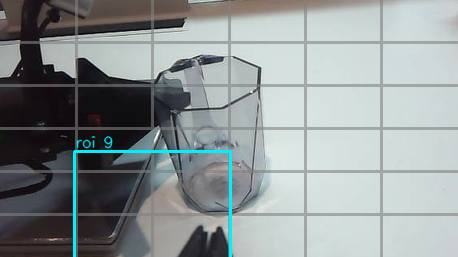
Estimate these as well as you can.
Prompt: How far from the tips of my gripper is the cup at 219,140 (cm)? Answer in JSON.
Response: {"value_cm": 14.8}

